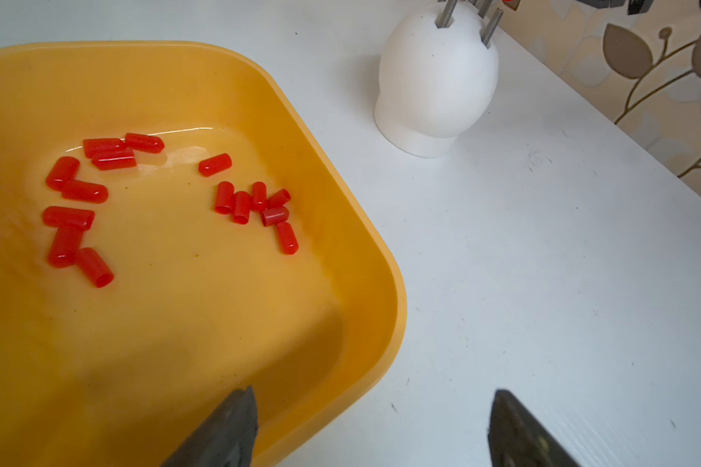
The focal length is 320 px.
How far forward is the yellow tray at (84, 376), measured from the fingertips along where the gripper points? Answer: It's 4.7 centimetres.
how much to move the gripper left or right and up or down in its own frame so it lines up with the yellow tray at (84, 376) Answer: Move 14.2 centimetres left and 4.6 centimetres down.
